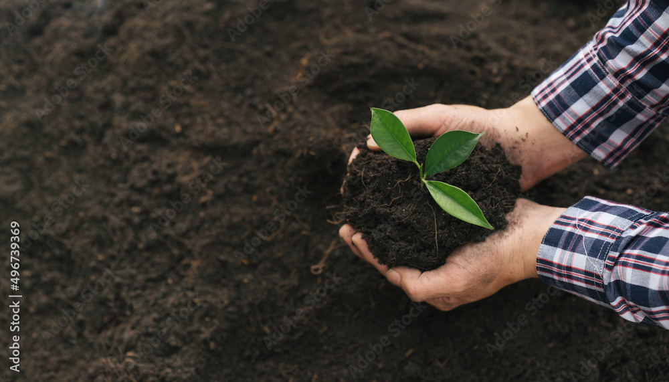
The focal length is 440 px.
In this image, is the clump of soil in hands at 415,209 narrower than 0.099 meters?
No
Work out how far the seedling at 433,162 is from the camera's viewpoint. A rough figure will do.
0.31 meters or so.
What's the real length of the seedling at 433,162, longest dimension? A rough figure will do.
Looks like 0.12 meters.
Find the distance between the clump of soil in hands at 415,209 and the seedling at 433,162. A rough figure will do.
Roughly 0.04 meters.
